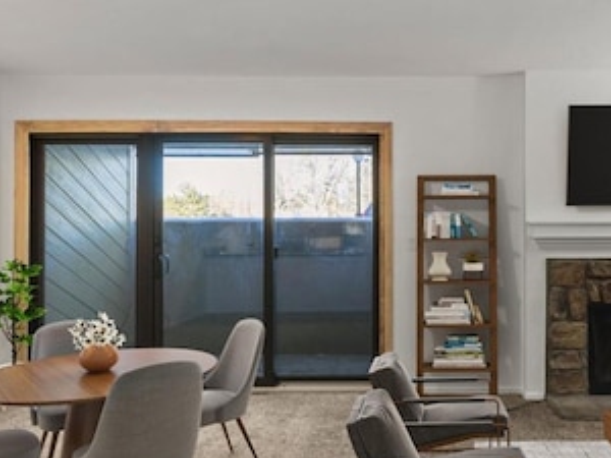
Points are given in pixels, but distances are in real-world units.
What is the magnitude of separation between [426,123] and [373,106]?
48 cm

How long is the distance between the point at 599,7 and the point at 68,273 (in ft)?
16.3

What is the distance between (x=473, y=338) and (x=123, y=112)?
11.7 feet

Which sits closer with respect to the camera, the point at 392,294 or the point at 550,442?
the point at 550,442

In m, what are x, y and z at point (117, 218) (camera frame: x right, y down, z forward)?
(-1.61, -0.09, 6.52)

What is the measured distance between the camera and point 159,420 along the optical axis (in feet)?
9.83

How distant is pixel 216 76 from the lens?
619 cm

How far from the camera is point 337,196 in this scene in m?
6.22

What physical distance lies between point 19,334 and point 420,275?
10.9ft

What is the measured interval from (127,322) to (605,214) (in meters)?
4.27

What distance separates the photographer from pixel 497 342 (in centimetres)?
564

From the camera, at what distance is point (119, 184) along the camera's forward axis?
653 centimetres

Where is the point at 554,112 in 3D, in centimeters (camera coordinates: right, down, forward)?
(207, -97, 550)

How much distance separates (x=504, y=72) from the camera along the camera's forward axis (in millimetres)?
5642

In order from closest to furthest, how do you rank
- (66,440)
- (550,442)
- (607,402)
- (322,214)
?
(66,440) → (550,442) → (607,402) → (322,214)

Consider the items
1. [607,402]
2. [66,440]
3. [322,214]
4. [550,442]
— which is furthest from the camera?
[322,214]

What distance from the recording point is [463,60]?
17.3 ft

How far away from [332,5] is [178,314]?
3373 millimetres

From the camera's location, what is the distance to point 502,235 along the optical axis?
19.1ft

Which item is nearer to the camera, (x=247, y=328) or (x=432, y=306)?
(x=247, y=328)

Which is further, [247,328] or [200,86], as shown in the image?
[200,86]

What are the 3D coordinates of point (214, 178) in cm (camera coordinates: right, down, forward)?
(-77, -45, 639)

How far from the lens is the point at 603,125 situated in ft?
17.6
